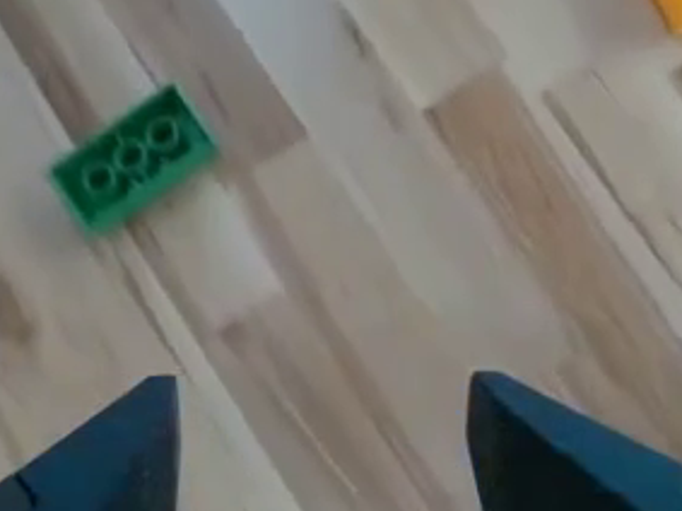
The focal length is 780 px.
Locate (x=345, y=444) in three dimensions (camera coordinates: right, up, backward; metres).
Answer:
(0.001, -0.078, -0.323)

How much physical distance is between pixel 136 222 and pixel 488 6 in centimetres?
17.7

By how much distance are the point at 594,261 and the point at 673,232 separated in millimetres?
34

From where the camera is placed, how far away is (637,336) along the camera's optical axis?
33.0 centimetres

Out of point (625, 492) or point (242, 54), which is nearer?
point (625, 492)

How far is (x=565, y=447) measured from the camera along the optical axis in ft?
0.272

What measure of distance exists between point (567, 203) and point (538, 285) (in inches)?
1.42

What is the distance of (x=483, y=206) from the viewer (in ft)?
1.098

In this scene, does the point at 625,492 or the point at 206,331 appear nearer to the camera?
the point at 625,492

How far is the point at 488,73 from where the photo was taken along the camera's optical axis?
341 millimetres

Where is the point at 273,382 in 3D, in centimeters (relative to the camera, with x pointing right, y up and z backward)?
(-2.9, -5.3, -32.6)

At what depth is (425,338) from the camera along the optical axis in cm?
32.9

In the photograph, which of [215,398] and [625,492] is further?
[215,398]

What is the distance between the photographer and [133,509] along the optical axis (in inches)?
3.02

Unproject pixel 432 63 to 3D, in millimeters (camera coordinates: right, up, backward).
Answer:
(38, 81, -341)

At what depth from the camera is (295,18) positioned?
1.124 feet

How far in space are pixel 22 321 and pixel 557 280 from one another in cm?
22.7

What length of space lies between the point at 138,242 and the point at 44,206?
46 millimetres

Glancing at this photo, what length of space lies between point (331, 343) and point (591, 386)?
0.349 feet

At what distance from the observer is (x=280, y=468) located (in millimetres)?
322

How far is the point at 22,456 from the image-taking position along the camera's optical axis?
1.053ft
